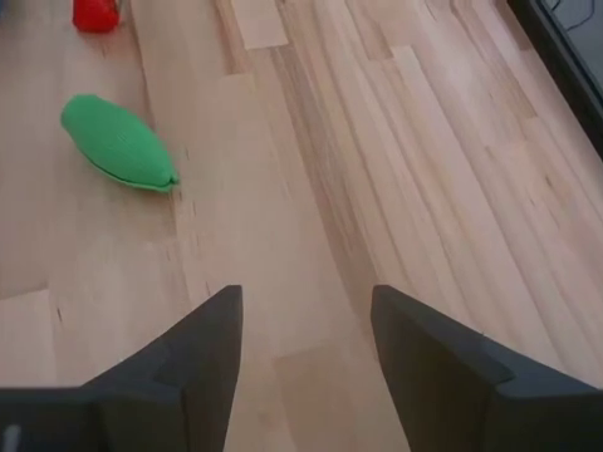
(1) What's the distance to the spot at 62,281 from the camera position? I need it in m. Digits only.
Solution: 0.272
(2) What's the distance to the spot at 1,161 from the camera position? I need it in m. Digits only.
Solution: 0.295
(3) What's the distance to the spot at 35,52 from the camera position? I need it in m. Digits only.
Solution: 0.334
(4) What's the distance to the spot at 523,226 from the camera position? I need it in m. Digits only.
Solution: 0.352
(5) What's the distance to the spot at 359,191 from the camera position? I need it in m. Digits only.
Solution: 0.337
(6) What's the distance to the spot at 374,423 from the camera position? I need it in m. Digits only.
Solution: 0.277
